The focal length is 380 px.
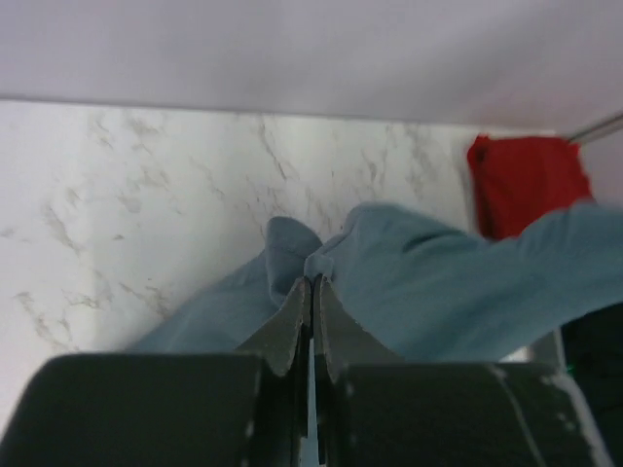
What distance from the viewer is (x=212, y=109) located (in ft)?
1.729

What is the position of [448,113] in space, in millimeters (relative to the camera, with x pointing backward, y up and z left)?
(-635, 203, -219)

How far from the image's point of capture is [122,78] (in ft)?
1.429

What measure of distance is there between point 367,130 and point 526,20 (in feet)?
0.839

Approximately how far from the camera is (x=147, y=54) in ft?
1.327

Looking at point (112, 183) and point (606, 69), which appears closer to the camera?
point (112, 183)

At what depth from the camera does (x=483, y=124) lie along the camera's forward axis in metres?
0.694

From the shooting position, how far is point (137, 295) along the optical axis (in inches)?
17.77

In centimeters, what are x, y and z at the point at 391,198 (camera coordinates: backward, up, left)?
(-60.8, 5.7, -11.9)

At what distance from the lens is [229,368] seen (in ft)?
0.107

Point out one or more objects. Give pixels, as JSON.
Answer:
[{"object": "cloth", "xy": [428, 282]}]

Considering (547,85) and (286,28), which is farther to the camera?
(547,85)

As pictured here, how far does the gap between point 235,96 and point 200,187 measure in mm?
129

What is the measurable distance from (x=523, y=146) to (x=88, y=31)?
639mm

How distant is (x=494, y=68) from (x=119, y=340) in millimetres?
590

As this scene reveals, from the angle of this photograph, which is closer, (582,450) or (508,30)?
(582,450)

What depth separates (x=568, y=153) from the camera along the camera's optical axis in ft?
2.253

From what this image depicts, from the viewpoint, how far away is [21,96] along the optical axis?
17.50 inches
